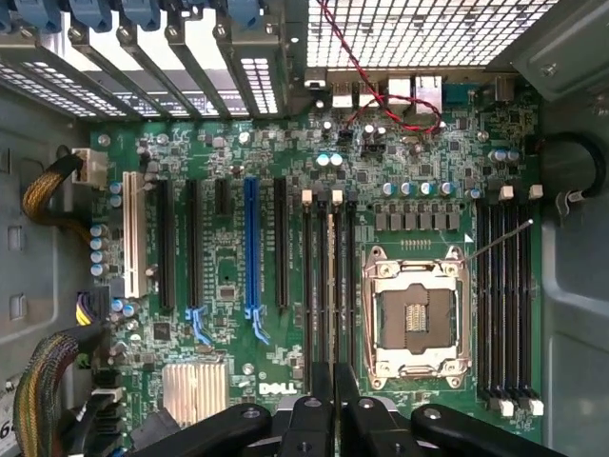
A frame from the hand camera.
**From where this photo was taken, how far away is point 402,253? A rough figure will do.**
I'd say 11 inches.

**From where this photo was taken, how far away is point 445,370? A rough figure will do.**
I'd say 11 inches.

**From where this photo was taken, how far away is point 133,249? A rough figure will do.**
I'd say 10 inches.

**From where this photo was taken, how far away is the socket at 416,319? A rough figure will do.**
I'd say 11 inches.

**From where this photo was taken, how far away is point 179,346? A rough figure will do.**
I'd say 11 inches.

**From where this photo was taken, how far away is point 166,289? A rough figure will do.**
I'd say 10 inches.

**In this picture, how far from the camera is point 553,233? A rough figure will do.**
Roughly 10 inches from the viewpoint.

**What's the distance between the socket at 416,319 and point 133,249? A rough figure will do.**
approx 8 inches

